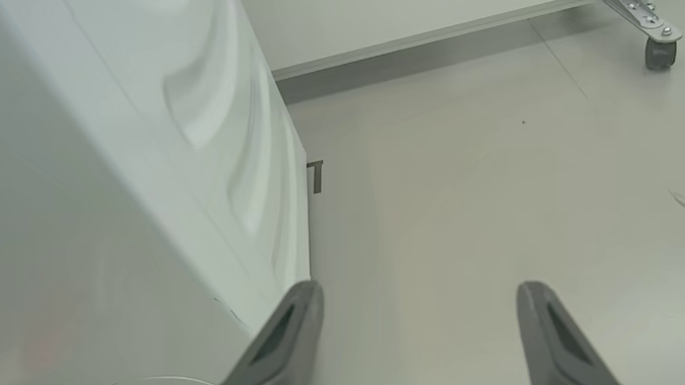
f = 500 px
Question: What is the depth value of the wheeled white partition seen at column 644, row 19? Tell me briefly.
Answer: Roughly 80 cm.

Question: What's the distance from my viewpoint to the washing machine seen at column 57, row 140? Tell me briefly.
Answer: Estimated at 28 cm.

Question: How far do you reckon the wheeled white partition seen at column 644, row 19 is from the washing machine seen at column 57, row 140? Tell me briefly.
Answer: roughly 85 cm

